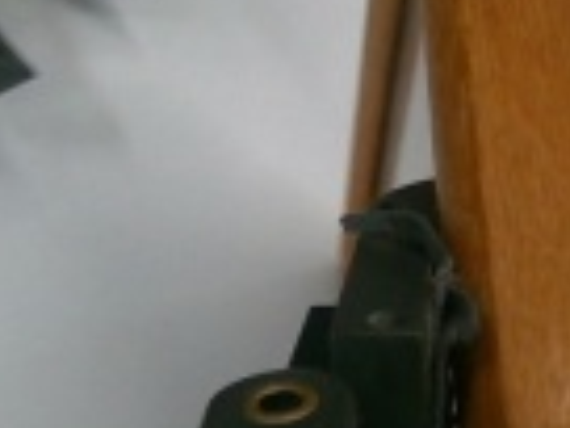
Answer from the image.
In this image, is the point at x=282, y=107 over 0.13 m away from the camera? Yes
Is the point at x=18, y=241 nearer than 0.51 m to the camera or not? Yes
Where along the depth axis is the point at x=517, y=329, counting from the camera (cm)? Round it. 8 cm
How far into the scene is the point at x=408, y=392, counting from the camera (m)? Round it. 0.07 m
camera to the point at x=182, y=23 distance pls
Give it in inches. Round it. 12 in
